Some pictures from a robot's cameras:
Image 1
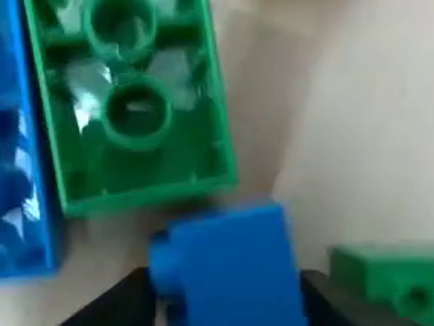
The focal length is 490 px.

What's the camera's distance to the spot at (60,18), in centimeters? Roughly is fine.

9 cm

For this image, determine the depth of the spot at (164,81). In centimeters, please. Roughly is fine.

9 cm

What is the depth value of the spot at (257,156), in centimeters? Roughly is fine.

11 cm

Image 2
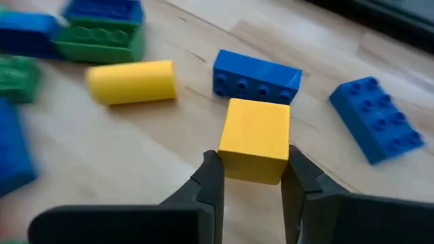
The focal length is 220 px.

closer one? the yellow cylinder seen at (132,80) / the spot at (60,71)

the yellow cylinder seen at (132,80)

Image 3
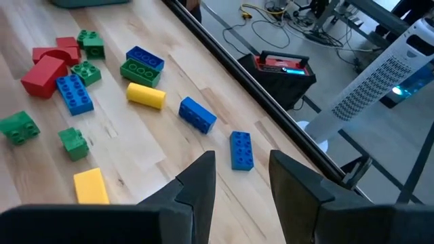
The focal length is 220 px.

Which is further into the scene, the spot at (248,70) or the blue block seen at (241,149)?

the spot at (248,70)

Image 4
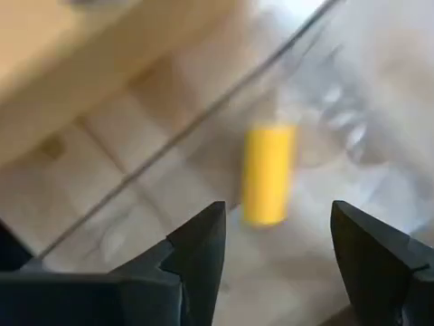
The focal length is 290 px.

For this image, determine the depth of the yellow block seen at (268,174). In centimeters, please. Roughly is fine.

20 cm

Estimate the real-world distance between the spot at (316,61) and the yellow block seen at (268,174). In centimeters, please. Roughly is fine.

8 cm

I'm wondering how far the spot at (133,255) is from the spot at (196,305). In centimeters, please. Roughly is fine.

18 cm

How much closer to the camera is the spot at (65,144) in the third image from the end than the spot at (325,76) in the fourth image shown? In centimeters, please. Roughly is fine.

3 cm

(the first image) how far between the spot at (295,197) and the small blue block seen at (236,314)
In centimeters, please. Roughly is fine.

4 cm

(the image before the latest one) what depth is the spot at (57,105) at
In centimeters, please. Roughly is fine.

34 cm

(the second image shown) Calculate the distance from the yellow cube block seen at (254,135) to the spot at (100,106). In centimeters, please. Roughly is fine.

14 cm

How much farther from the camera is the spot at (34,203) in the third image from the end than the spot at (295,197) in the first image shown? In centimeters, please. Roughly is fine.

3 cm

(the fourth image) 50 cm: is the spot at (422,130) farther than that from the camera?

no

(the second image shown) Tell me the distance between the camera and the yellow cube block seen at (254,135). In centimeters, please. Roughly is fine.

10 cm

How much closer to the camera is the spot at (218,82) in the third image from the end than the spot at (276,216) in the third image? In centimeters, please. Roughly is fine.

17 cm

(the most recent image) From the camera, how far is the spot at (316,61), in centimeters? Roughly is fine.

20 cm

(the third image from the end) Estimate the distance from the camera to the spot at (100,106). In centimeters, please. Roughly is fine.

18 cm

